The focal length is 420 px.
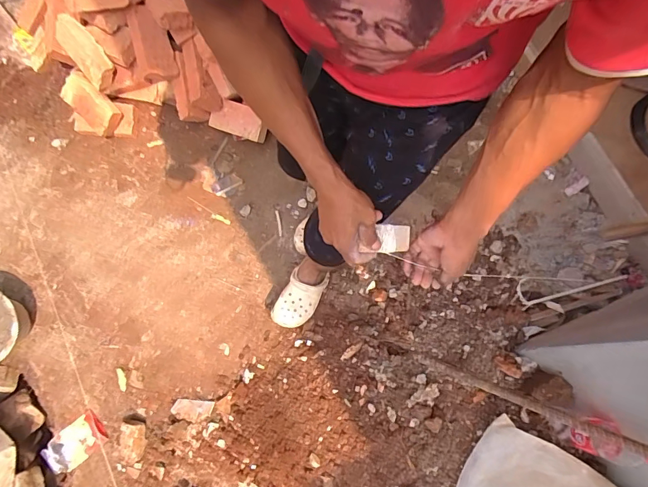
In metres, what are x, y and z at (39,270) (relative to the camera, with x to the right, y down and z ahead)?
(-0.874, 0.087, 1.240)

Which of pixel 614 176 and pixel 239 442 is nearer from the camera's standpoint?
pixel 239 442

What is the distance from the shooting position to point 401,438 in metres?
0.98

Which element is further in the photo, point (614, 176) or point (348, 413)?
point (614, 176)

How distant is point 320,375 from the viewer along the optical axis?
3.620 feet

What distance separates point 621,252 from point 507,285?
0.38 m

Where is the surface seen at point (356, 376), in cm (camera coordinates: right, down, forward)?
(8.6, 36.4, 110.2)

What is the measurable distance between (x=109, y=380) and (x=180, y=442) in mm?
317

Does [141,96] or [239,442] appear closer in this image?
[239,442]

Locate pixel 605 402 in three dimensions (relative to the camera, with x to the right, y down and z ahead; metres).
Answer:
(0.625, 0.360, 0.922)

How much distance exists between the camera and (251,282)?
4.131ft

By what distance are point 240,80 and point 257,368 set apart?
0.89 m

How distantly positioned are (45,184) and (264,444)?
1013 mm

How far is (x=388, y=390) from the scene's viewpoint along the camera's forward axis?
107.0 cm

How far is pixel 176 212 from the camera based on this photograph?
1317mm

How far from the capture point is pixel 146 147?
52.67 inches

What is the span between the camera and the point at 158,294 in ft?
4.07

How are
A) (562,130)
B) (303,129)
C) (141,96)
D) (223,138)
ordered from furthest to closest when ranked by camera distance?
(223,138)
(141,96)
(303,129)
(562,130)

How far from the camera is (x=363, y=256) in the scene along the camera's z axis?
60.8 centimetres

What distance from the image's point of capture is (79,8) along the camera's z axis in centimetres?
109.1

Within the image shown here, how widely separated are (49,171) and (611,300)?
1.76 meters

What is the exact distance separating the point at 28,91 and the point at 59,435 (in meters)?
1.07

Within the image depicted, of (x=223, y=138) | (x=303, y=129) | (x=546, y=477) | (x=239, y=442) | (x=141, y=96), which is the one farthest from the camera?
(x=223, y=138)
